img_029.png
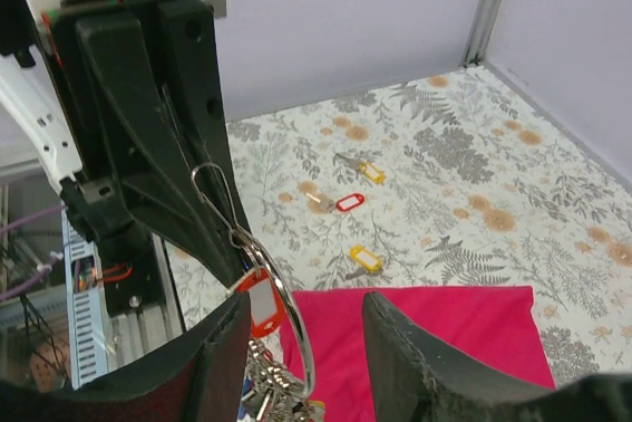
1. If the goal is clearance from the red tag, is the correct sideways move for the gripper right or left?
right
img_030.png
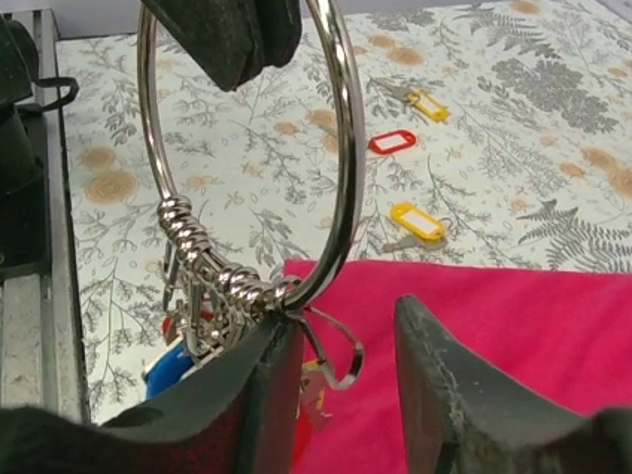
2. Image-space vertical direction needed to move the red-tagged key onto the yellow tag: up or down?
down
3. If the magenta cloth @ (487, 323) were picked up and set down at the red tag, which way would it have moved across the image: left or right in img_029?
left
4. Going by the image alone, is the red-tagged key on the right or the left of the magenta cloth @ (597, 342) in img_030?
left
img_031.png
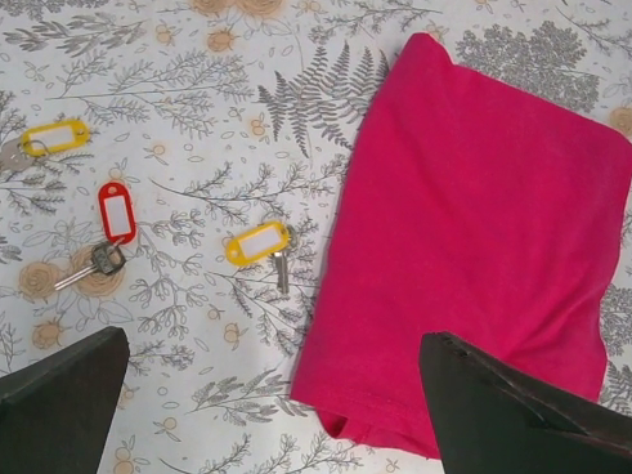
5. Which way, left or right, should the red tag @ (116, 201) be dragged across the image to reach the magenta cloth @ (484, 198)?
right
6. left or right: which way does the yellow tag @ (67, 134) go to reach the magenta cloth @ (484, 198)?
right
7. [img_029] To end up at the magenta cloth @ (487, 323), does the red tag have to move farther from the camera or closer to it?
farther
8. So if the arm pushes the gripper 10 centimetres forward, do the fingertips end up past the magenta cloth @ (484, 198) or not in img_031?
No.
